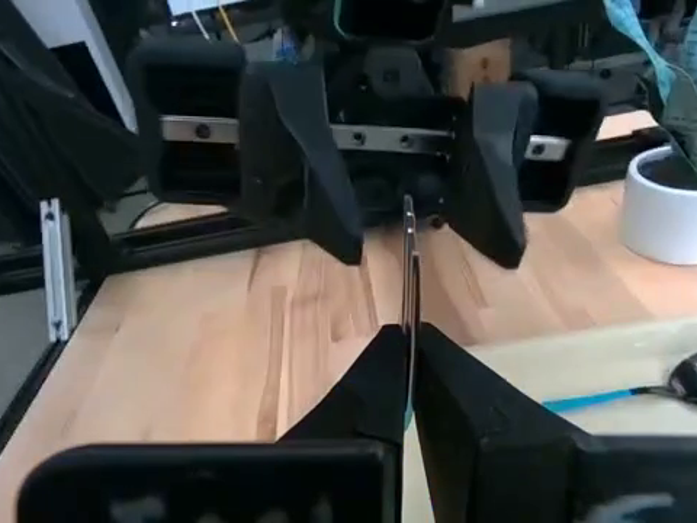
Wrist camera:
Looking at this photo, is point [186, 419] or point [317, 109] farther from where the picture was taken?
(A) point [186, 419]
(B) point [317, 109]
-> A
depth check: point [639, 334] beyond point [652, 256]?
(A) Yes
(B) No
-> B
How far is point [514, 276] from me, looking through this camera?
(A) 86.4 centimeters
(B) 21.9 centimeters
(C) 43.5 centimeters
-> C
Is the camera more than 8.9 centimeters away from point [340, 205]?
(A) No
(B) Yes
-> B
Measure point [186, 419] to point [340, 205], straight line.
(A) 31.2 centimeters
(B) 52.9 centimeters
(C) 89.9 centimeters
(D) 152.6 centimeters
-> A
I'm checking: point [87, 404] further than 20 centimeters from the camera?
(A) Yes
(B) No
-> A
Distance between point [639, 334] and point [87, 404] please
(A) 44.4 centimeters
(B) 22.2 centimeters
(C) 88.9 centimeters
-> A
